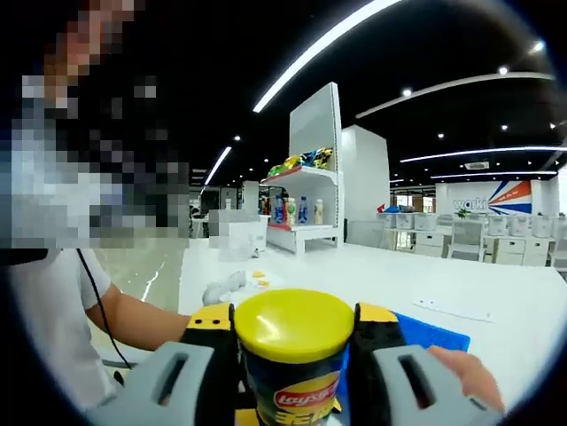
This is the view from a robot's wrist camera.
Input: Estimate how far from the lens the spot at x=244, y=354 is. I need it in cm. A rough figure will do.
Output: 7
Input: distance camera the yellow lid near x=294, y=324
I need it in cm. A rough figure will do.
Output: 8
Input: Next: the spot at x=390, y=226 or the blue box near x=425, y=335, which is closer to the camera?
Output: blue box near x=425, y=335
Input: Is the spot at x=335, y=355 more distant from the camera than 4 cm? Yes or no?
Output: Yes.
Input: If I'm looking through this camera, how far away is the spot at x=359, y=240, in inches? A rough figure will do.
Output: 85
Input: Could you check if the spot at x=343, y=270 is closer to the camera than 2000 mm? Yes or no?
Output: Yes.
